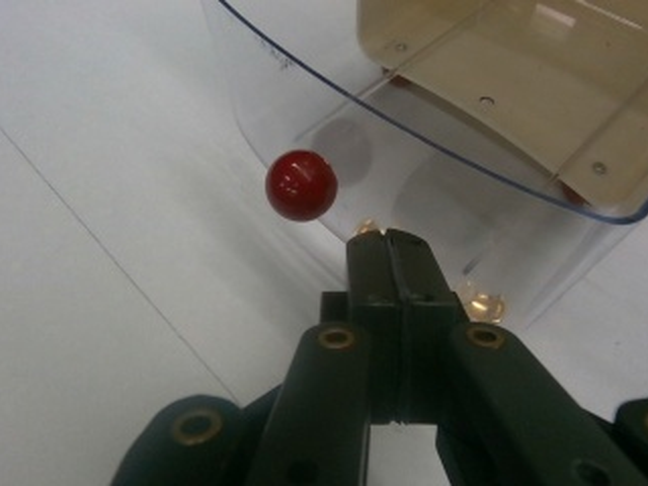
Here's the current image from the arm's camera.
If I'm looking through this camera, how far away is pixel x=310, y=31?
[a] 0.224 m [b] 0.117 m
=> [a]
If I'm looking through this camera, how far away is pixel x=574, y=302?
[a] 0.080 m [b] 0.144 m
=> [b]
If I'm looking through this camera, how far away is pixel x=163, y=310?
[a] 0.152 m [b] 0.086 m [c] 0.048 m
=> [a]
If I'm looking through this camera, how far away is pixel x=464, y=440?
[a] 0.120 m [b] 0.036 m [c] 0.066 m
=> [c]
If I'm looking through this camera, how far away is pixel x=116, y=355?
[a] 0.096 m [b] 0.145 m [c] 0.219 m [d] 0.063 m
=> [b]
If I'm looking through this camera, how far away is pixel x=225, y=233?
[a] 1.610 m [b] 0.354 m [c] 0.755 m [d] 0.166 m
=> [d]
